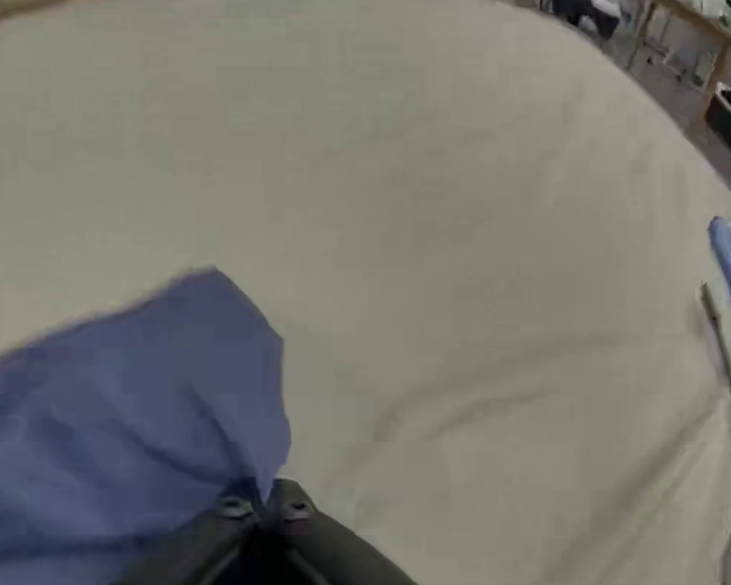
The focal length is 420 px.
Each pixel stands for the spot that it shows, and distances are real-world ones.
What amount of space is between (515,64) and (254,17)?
1.053 feet

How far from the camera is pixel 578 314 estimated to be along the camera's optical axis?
22.7cm

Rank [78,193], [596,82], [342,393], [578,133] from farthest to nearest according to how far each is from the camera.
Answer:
[596,82] → [578,133] → [78,193] → [342,393]

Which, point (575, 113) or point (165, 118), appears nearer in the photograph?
point (165, 118)

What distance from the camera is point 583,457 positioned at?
177 mm

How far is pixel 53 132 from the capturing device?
25.0 cm

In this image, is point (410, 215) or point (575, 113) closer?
point (410, 215)

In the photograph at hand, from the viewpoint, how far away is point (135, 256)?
194 millimetres

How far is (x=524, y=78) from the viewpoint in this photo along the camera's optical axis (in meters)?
0.427

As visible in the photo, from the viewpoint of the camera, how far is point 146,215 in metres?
0.211

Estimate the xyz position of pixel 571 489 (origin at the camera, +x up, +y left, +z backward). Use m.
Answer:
(-0.086, -0.099, -0.167)

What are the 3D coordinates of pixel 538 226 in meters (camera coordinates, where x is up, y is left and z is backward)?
(0.043, -0.116, -0.265)

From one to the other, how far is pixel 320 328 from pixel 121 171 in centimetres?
17.2

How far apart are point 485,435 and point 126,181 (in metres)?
0.247

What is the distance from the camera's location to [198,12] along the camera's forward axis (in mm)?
434

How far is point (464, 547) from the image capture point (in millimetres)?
146

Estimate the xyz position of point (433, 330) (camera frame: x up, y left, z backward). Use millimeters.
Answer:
(-18, -33, -201)

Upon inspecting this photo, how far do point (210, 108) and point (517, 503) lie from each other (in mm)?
322

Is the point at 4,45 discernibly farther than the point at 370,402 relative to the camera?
Yes

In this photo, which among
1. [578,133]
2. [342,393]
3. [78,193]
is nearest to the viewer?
[342,393]

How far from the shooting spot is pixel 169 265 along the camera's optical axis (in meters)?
0.195

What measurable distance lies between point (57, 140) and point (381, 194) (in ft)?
0.813

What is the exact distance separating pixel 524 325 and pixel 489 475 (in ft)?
0.271
